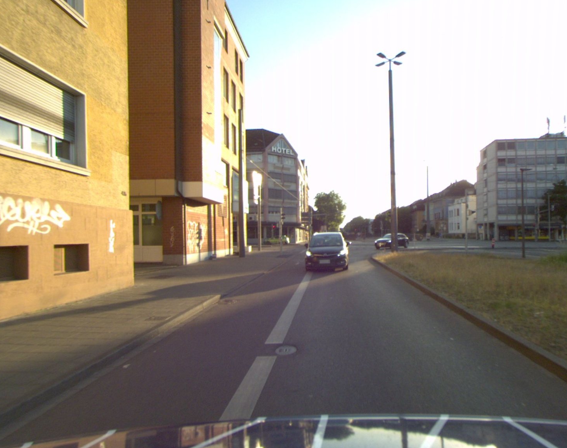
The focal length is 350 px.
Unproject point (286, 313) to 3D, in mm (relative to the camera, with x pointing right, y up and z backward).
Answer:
(116, -1909, -7490)

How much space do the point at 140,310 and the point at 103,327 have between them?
4.32 ft

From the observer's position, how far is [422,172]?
24223 mm

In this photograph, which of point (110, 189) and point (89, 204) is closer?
point (89, 204)

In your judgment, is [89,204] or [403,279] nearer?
[89,204]

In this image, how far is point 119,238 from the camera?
977 centimetres

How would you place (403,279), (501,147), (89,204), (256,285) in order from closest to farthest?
(89,204)
(403,279)
(256,285)
(501,147)

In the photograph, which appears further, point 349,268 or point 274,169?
point 274,169

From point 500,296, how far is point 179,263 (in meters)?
14.1

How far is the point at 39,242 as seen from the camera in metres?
7.27

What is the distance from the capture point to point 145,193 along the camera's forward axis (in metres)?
17.1

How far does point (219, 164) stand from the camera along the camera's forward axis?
20.9 metres

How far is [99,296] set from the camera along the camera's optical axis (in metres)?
8.90

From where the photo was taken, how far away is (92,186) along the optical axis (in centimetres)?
896

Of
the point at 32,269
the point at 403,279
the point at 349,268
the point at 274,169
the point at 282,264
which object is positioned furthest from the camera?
the point at 274,169

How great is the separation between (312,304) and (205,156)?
1195cm

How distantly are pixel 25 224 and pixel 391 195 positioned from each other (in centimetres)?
2238

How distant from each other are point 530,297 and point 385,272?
6.38 m

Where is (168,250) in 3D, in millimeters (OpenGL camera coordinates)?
(-5365, -1313, -17778)

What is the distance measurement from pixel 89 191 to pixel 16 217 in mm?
2108

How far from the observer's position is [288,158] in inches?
2687

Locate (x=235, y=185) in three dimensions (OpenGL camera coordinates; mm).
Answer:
(-3357, 2839, -27147)

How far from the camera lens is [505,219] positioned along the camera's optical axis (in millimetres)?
63410
